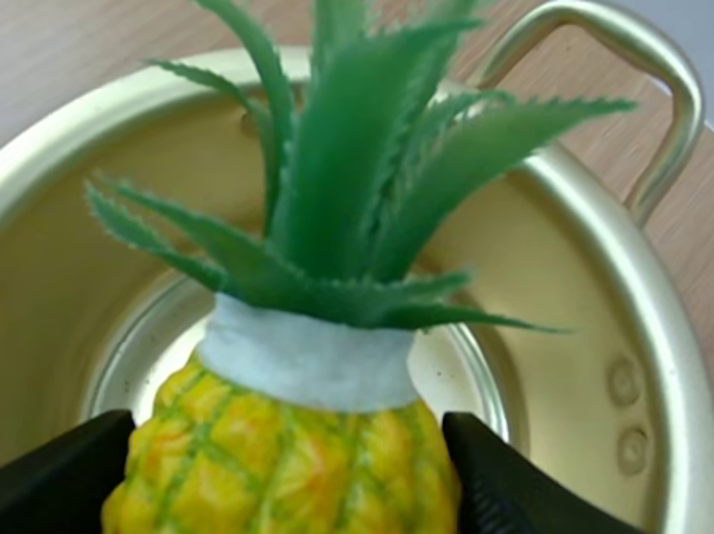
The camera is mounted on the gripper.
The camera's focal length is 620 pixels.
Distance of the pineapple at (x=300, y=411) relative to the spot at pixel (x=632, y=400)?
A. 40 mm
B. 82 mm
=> B.
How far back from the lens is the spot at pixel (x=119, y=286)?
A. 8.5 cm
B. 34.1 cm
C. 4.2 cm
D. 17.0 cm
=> D.
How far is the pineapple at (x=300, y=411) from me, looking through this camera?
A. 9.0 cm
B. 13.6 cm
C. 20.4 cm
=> A.
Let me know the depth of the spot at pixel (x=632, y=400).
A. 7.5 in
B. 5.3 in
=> B.
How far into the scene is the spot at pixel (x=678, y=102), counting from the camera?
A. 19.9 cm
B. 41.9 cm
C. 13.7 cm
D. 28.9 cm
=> C.
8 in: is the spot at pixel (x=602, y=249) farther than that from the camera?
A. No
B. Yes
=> A.
